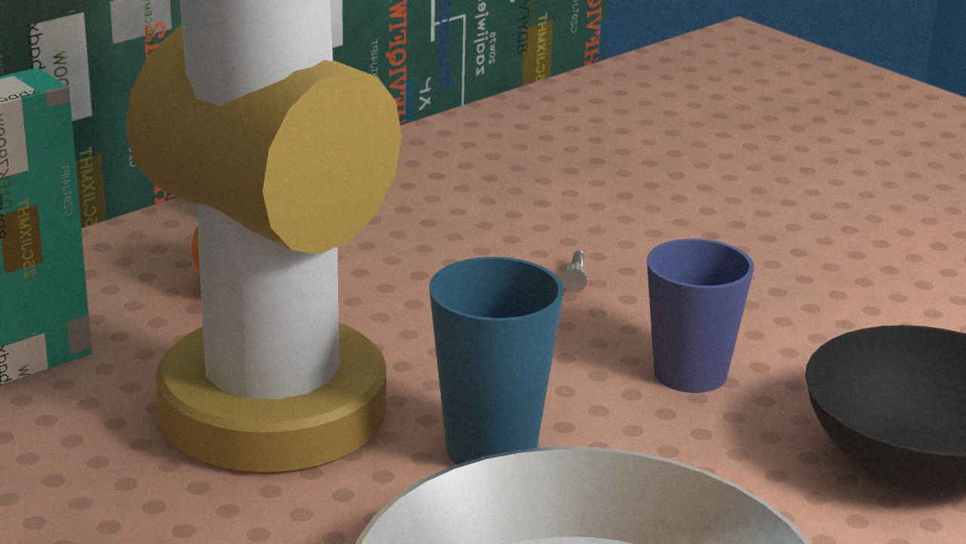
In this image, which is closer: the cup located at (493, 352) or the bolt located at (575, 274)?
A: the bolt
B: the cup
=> B
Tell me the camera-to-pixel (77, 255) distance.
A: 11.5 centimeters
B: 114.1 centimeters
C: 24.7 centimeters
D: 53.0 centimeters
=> B
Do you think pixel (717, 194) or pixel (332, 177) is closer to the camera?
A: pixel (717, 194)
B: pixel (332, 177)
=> B
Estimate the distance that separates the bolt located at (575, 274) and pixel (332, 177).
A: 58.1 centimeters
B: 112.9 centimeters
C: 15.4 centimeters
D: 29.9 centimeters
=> D
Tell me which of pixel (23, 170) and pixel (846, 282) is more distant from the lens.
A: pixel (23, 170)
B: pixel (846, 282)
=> B
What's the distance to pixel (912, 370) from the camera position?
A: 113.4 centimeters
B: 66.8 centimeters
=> A
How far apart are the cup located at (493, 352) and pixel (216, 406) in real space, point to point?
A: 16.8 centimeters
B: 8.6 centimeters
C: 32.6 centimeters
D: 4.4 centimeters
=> A
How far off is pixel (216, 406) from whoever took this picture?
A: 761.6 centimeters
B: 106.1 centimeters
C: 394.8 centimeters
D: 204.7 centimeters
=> B
